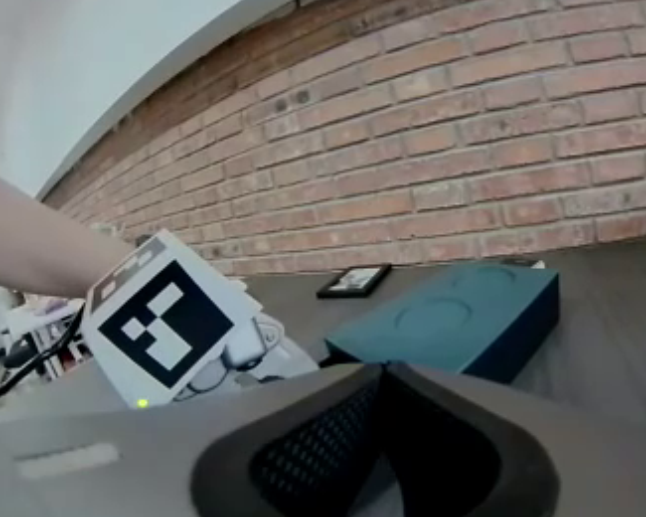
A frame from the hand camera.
**Question:** Give an estimate of the distance between the brick wall at [539, 92] and point [305, 243].
**Answer:** Looks like 63.5 cm.

**Question:** What distance is the brick wall at [539, 92] from the camera at?
**Answer:** The brick wall at [539, 92] sits about 40.0 cm away.

**Question:** Looking at this photo, what's the depth of point [324, 82]?
**Answer:** About 61.8 cm from the camera.

